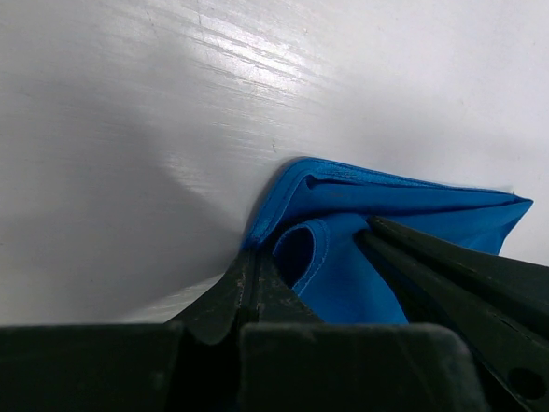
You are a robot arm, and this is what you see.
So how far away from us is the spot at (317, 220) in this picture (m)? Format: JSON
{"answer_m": 0.150}

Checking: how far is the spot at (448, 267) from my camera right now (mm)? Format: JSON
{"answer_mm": 122}

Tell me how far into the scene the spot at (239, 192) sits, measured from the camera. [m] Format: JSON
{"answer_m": 0.133}

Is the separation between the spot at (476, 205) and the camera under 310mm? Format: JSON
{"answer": true}

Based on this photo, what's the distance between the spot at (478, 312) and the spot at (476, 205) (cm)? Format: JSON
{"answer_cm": 15.1}

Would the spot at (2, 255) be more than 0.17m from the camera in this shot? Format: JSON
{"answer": false}

